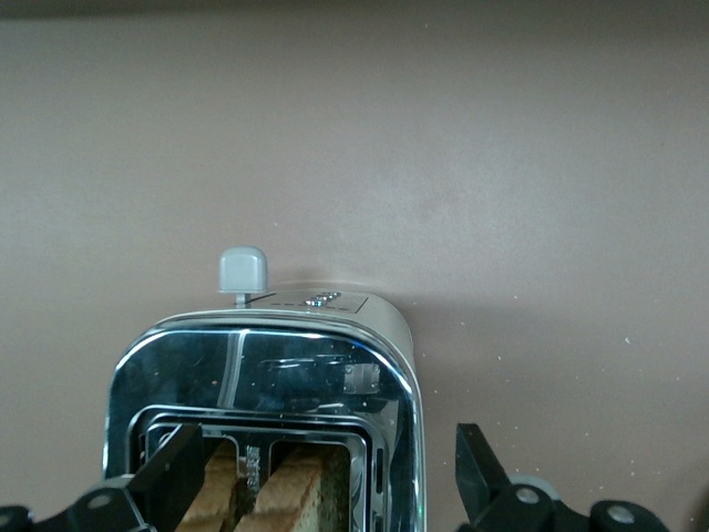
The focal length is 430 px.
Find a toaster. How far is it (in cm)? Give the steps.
Pixel: (277, 371)
Opposite edges: (128, 351), (421, 415)
Apparent size = sqrt((421 - 128)^2 + (415 - 351)^2) = 300 px
True size: about 13.6 cm
Distance = focal length * true size / apparent size = 430 * 13.6 / 300 = 19.5 cm
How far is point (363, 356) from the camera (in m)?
0.186
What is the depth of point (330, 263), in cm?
37.2
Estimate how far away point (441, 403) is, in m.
0.367
